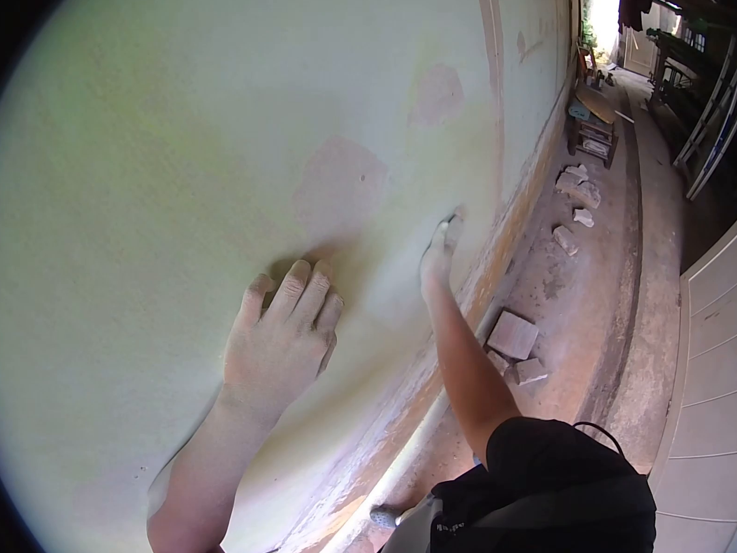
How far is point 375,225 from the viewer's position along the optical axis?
1.135 ft

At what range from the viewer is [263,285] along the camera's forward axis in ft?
0.709

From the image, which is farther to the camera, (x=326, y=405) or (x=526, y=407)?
(x=526, y=407)

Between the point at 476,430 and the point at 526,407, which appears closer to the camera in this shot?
the point at 476,430

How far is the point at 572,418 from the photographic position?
3.460ft

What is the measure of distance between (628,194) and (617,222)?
1.439ft

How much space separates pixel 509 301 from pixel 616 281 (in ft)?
2.744

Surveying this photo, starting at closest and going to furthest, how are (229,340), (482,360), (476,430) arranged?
(229,340) → (476,430) → (482,360)

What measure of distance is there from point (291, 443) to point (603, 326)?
1.710 metres

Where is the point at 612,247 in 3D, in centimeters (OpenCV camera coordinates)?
(169.9, -22.4, 146.2)

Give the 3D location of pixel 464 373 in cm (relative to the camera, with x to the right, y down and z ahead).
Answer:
(14.5, 14.8, 40.2)

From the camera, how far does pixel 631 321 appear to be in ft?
3.864

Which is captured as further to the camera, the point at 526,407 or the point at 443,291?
the point at 526,407

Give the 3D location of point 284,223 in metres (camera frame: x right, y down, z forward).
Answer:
(-0.074, -0.046, 0.239)

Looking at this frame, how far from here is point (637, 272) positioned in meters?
1.322

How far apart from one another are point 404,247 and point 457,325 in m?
0.154

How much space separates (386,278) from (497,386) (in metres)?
0.238

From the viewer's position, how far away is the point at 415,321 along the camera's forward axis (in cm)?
59.2

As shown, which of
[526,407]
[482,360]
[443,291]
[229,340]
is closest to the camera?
[229,340]

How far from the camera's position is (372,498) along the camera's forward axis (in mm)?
1105

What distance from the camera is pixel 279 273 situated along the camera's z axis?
25.5cm

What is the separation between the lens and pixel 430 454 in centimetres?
116.5

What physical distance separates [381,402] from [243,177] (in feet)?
1.962
